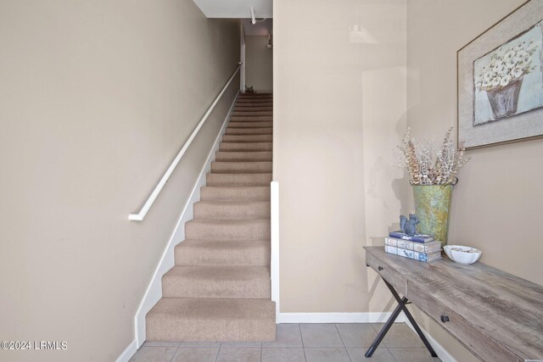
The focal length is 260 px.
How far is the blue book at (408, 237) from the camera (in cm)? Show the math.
Opposite edges: (388, 234), (434, 240)
Real size ≈ 25.5 cm
Size in pixels = √((434 - 388)² + (240 - 234)²) = 46 px
Distance from the camera = focal length · real size / size in pixels = 260 · 25.5 / 46 = 144.1 cm
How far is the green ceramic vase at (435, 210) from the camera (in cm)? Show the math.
Opposite edges: (443, 185), (443, 244)
Real size ≈ 35.0 cm
Size in pixels = 244 - 185 = 59 px
Distance from the camera = focal length · real size / size in pixels = 260 · 35.0 / 59 = 154.2 cm
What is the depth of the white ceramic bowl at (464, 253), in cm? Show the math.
Opposite edges: (443, 249), (481, 254)
Real size ≈ 20.0 cm
Size in pixels = √((481 - 443)² + (254 - 249)²) = 38 px
Distance from the camera = focal length · real size / size in pixels = 260 · 20.0 / 38 = 136.8 cm
